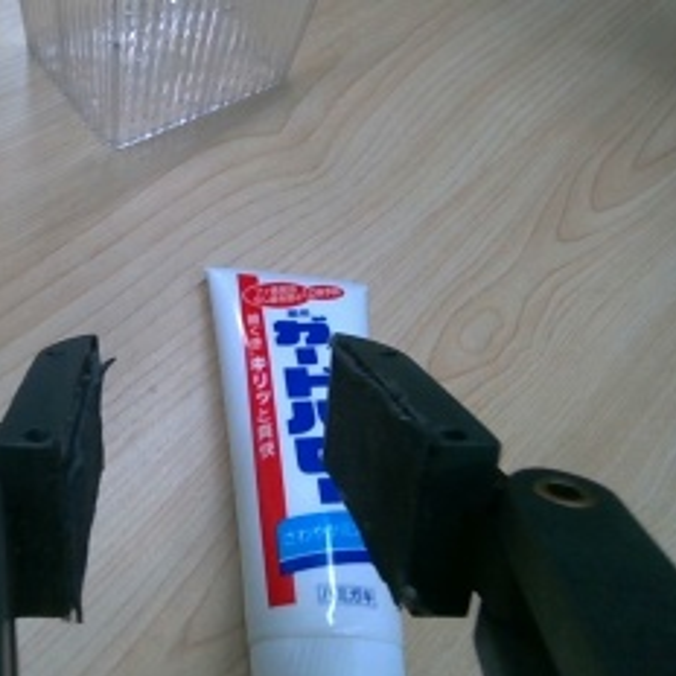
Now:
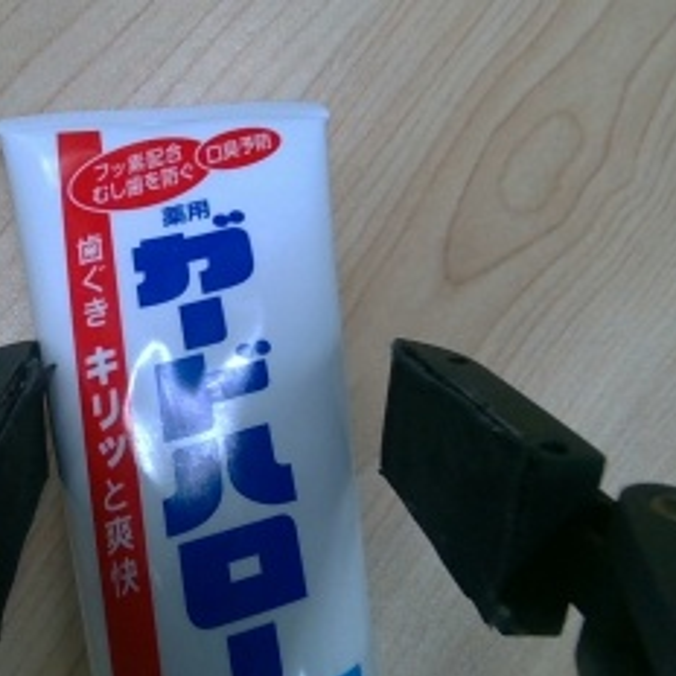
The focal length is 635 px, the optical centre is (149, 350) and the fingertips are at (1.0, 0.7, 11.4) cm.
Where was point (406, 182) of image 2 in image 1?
[407, 328]
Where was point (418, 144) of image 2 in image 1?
[414, 312]
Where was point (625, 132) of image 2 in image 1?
[526, 323]
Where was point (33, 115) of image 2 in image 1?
[218, 269]
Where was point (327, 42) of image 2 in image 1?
[367, 260]
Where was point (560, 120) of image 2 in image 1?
[490, 312]
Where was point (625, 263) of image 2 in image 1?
[530, 386]
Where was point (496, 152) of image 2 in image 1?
[456, 322]
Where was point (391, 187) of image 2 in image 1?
[400, 330]
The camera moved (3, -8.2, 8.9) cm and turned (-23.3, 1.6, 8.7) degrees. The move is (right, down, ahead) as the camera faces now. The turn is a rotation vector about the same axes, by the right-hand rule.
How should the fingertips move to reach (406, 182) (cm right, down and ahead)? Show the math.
Same point in image 1: (407, 328)
Lens distortion: small
Corrected for the turn = (407, 328) rotated by (23.3, -1.6, -8.7) degrees = (387, 9)
Shift in y = 9 − 182 = -173 px
Pixels from centre = 9 − 350 = -341 px
Depth = (focal length × move down − pixels from centre × move ahead) ÷ shift = (635 × (-8.2) − (-341) × 8.9) ÷ (-173) = (-5207 − (-3034.9)) ÷ (-173) = -2172.1 ÷ (-173) = 12.6 cm
Right of the camera = (x − centre x) × depth ÷ focal length = (406 − 149) × 12.6 ÷ 635 = 5.1 cm
Down from the camera = (y − centre y) × depth ÷ focal length = (182 − 350) × 12.6 ÷ 635 = -3.3 cm
Offset = (right, down, depth) − fingertips = (5.1, -3.3, 12.6) − (1.0, 0.7, 11.4) = (4.1, -4.0, 1.2) cm
If I closed now, would that point be between the fingertips? no
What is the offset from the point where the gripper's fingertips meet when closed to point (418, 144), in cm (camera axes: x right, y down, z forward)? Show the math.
Same point in image 1: (414, 312)
Lens distortion: small
Corrected for the turn = (414, 312) rotated by (23.3, -1.6, -8.7) degrees = (395, -13)
Shift in y = -13 − 144 = -157 px
Pixels from centre = -13 − 350 = -363 px
Depth = (focal length × move down − pixels from centre × move ahead) ÷ shift = (635 × (-8.2) − (-363) × 8.9) ÷ (-157) = (-5207 − (-3230.7)) ÷ (-157) = -1976.3 ÷ (-157) = 12.6 cm
Right of the camera = (x − centre x) × depth ÷ focal length = (418 − 149) × 12.6 ÷ 635 = 5.3 cm
Down from the camera = (y − centre y) × depth ÷ focal length = (144 − 350) × 12.6 ÷ 635 = -4.1 cm
Offset = (right, down, depth) − fingertips = (5.3, -4.1, 12.6) − (1.0, 0.7, 11.4) = (4.3, -4.8, 1.2) cm
If I closed now, would that point be between the fingertips? no
